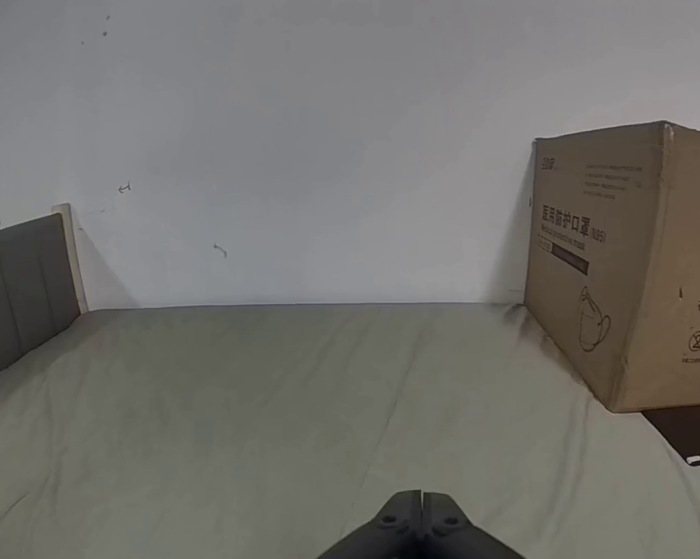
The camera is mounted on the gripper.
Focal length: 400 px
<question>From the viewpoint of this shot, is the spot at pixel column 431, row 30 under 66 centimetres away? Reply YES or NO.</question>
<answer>NO.</answer>
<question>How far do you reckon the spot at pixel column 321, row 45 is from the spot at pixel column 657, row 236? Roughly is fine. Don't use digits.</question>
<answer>Ninety-six centimetres.</answer>
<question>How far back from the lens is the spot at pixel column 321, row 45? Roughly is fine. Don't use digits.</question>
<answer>One hundred one centimetres.</answer>
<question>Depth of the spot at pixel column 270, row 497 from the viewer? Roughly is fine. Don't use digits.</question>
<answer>Forty-four centimetres.</answer>
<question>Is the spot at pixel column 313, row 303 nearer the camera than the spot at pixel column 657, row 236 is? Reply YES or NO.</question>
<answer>NO.</answer>
